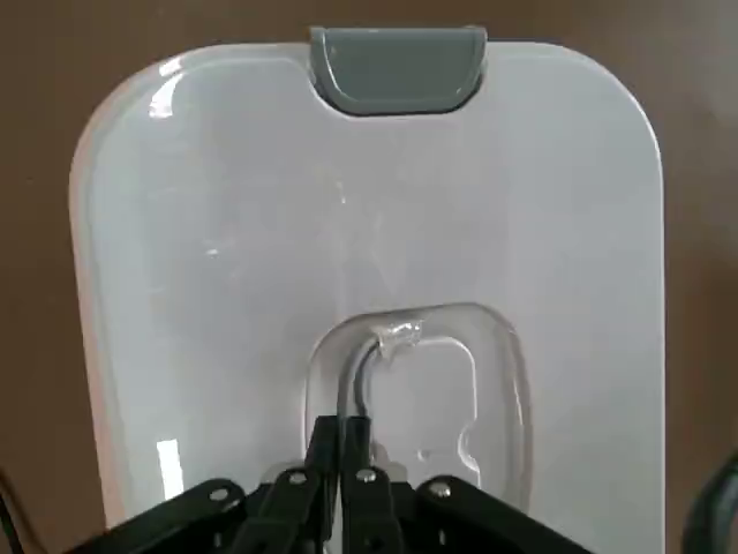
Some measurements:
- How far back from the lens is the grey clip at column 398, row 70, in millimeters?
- 164 millimeters.
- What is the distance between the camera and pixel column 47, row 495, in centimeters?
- 31.8 centimeters.
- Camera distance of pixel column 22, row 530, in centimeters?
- 31.7 centimeters.
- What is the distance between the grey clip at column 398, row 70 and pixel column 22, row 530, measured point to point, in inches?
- 15.5 inches.
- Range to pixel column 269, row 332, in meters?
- 0.175 meters.
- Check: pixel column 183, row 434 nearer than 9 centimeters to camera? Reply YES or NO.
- NO.
